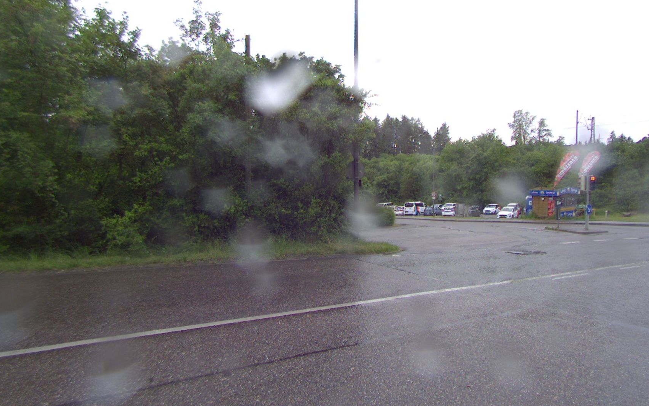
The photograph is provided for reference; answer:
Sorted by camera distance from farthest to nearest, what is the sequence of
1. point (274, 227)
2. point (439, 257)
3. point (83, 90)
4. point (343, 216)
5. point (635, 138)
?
point (635, 138) → point (343, 216) → point (274, 227) → point (439, 257) → point (83, 90)

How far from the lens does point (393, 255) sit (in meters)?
10.3

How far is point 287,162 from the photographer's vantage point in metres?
11.7

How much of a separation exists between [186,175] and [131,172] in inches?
57.9

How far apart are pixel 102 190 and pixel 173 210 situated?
8.89 ft

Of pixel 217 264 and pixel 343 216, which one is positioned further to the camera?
pixel 343 216

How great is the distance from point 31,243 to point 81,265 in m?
2.81

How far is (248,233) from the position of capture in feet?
35.5

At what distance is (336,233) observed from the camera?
11857 millimetres

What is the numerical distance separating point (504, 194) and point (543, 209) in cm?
2623

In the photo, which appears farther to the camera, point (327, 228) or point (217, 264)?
point (327, 228)

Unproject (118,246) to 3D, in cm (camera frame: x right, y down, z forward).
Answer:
(-492, 100, 900)

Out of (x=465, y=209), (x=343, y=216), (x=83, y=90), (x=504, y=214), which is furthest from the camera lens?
(x=465, y=209)

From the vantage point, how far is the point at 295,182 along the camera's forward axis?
1308 cm

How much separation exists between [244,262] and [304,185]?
307cm

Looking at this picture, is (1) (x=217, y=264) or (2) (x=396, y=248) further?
(2) (x=396, y=248)

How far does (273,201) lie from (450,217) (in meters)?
32.1

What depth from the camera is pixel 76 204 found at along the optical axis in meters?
8.65

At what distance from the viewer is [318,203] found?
1196 centimetres

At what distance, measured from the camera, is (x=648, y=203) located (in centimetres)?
4907

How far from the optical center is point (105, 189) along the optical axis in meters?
9.70

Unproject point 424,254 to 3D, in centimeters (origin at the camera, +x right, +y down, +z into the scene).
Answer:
(282, 140, 1068)

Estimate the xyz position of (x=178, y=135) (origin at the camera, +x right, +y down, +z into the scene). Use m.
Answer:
(-3.63, -1.63, 9.40)
